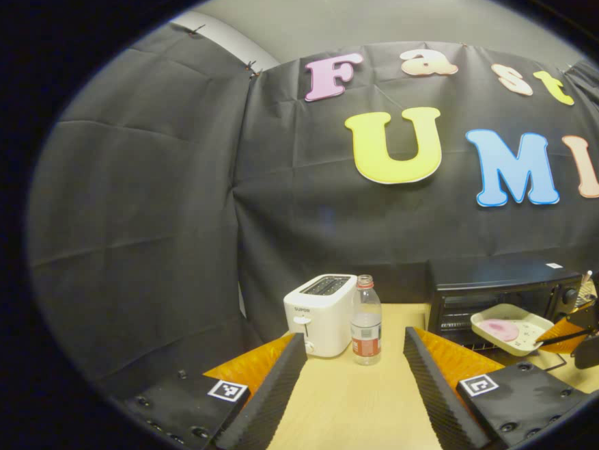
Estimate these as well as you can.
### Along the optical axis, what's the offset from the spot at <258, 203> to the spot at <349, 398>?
-588 mm.

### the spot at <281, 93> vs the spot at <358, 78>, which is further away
The spot at <281, 93>.

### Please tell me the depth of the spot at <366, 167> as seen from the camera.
707 mm.

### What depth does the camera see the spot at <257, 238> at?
875 mm.

